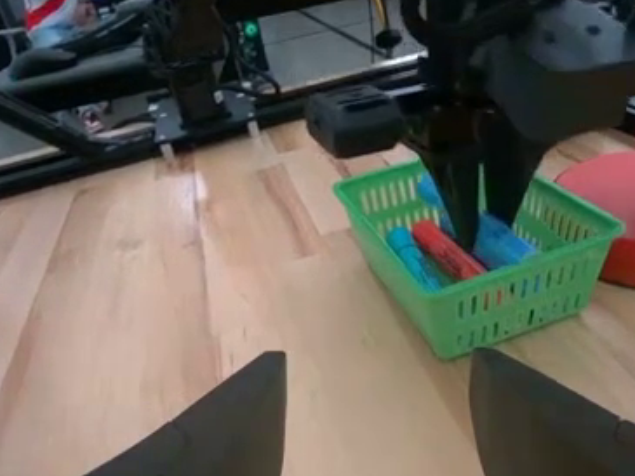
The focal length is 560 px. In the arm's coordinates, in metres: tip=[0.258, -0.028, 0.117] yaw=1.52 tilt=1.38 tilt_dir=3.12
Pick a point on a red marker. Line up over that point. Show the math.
Red marker: at (449, 249)
Going straight down, the gripper lands: below the picture
Gap right in the picture ≈ 0.048 m
Gap up in the picture ≈ 0.234 m
Picture right, in the arm's axes = (cos(yaw), sin(yaw)) = (cos(1.52), sin(1.52)) = (0.051, 0.999)
Picture up, in the arm's axes = (-sin(yaw), cos(yaw)) = (-0.999, 0.051)
Move = gap right × picture right + gap up × picture up = 0.048 × (0.051, 0.999) + 0.234 × (-0.999, 0.051) = (-0.231, 0.060) m
New position = tip + move = (0.258, -0.028) + (-0.231, 0.060) = (0.027, 0.032) m
Length of the move = √((-0.231)² + 0.060²) = 0.239 m
Lined up to begin with (within 0.02 m)? 0.239 ≥ 0.02, so no
